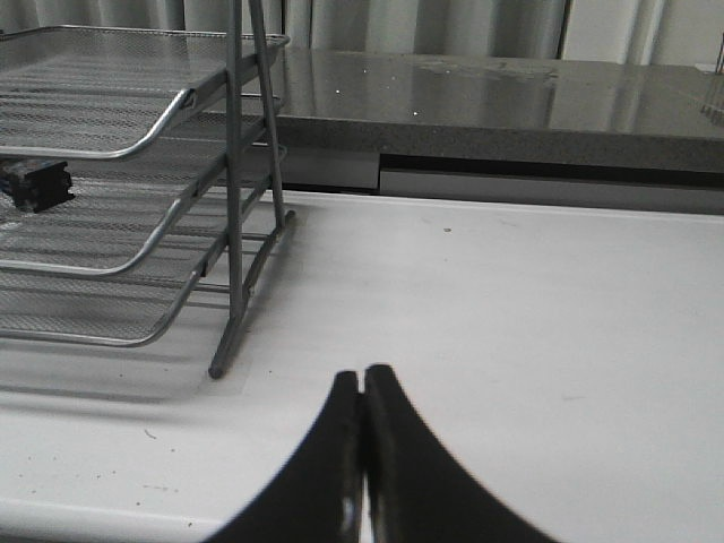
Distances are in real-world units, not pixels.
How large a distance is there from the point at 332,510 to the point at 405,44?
123.8 cm

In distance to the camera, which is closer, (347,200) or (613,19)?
(347,200)

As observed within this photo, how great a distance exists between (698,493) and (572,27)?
1053 mm

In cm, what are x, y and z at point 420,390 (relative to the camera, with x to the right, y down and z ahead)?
(4.2, 9.1, 38.5)

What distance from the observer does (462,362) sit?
1.357 ft

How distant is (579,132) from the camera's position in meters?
0.634

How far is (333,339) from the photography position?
0.433 meters

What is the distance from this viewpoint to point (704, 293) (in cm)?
51.4

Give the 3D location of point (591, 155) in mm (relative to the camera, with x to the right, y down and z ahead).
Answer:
(266, -118, 642)

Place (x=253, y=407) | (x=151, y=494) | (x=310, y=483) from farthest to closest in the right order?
(x=253, y=407) > (x=151, y=494) > (x=310, y=483)

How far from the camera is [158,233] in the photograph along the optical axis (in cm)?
32.2

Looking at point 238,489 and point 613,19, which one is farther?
point 613,19

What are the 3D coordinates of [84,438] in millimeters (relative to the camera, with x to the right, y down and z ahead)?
(-166, 109, 339)

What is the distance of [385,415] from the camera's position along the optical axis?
0.297ft

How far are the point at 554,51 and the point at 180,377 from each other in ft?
3.522

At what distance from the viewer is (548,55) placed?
3.846 feet

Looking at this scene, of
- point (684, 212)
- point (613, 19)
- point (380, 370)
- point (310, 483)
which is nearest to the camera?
point (310, 483)

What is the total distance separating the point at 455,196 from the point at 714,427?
0.394 metres

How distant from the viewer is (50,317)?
435 millimetres

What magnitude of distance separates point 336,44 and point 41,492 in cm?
109.4

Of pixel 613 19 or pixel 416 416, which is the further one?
pixel 613 19

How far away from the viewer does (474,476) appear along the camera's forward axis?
1.061 feet

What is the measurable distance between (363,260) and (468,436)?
23.7cm
